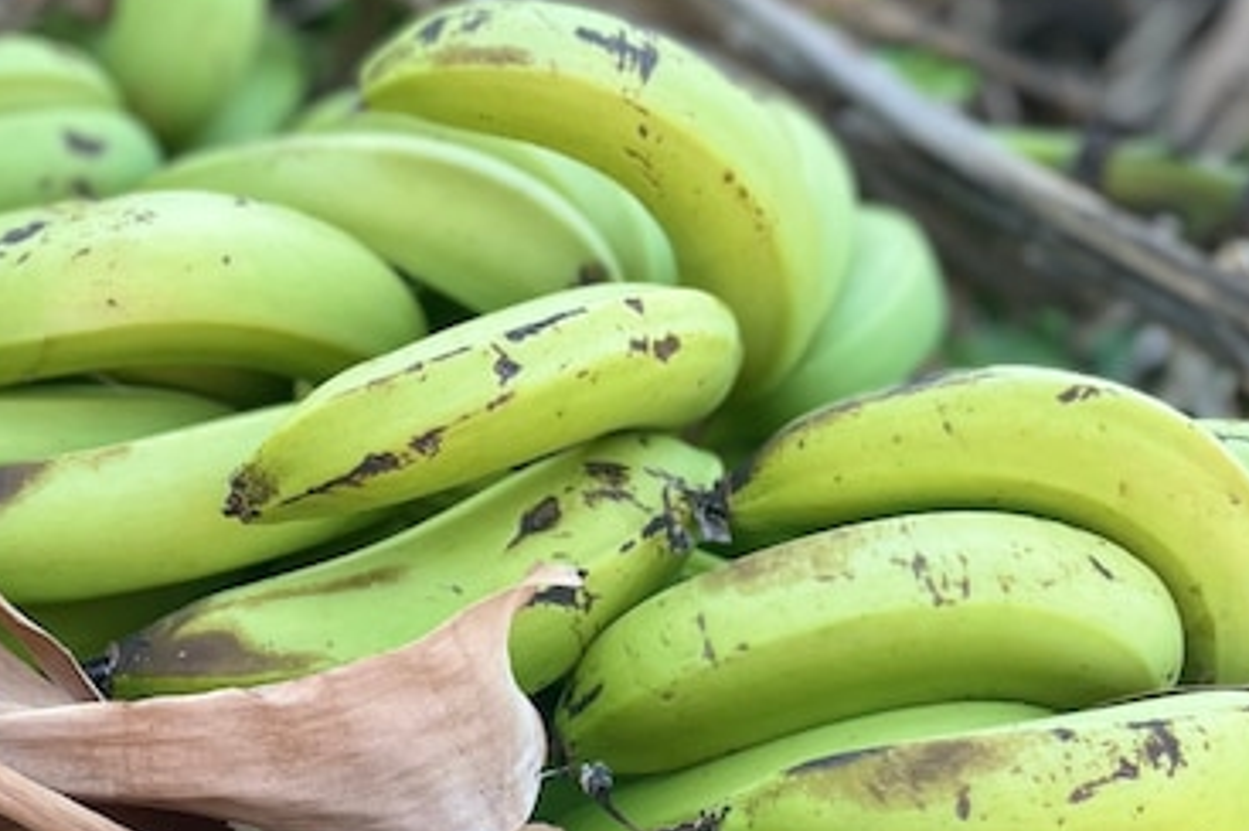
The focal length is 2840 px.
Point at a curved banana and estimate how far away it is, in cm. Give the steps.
Location: (869, 635)
Opposite edges: (570, 689), (1162, 587)
Apparent span = √((1162 - 570)² + (689 - 587)²) = 601 px
Actual span ≈ 13.0 cm
Distance from the camera = focal length · actual span / apparent span = 2840 · 13.0 / 601 = 61.4 cm
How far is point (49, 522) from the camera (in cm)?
63.6
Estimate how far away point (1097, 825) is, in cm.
59.2
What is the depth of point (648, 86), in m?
0.649
